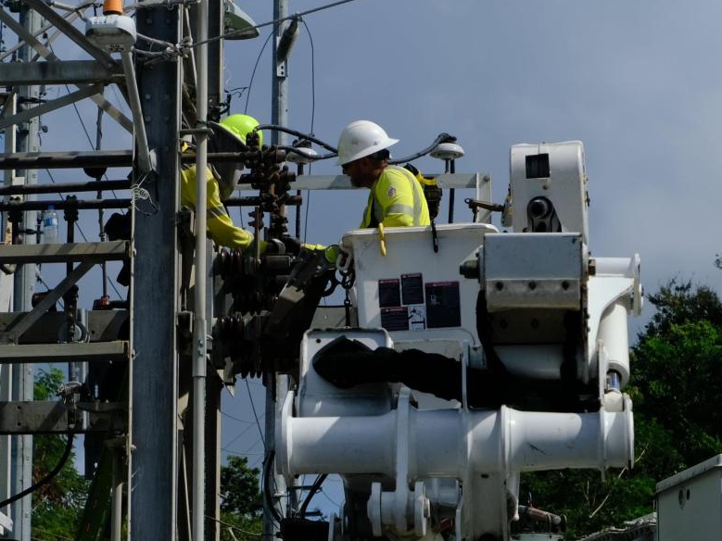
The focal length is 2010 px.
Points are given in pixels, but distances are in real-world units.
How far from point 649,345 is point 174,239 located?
1189 inches

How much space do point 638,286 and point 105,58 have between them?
134 inches

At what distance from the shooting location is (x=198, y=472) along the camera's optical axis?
11.1 meters

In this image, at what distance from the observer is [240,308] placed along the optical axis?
11.7 meters

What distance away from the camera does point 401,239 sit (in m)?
9.57

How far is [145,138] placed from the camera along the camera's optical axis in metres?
10.8

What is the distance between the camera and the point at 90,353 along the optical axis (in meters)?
11.0

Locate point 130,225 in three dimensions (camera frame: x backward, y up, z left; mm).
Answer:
(-11273, 253, 1302)

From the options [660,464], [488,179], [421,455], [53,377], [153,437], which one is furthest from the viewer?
[53,377]

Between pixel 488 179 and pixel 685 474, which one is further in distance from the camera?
pixel 488 179

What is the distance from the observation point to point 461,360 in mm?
8567

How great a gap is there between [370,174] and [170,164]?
1.10 metres

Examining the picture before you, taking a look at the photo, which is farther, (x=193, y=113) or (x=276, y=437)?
(x=193, y=113)

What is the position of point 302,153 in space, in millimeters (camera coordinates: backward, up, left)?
(-11713, 685, 341)

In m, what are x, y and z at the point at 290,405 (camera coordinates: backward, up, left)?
(-8.57, -0.58, 0.30)

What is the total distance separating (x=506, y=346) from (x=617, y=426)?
0.61m

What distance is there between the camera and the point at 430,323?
9428mm

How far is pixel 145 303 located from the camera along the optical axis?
35.4 ft

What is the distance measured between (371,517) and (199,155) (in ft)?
11.8

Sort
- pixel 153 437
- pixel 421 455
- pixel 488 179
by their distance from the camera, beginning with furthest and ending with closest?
pixel 488 179 → pixel 153 437 → pixel 421 455

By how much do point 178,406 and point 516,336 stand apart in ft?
9.70

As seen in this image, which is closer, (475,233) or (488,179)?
(475,233)

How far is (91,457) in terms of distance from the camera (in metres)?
12.0
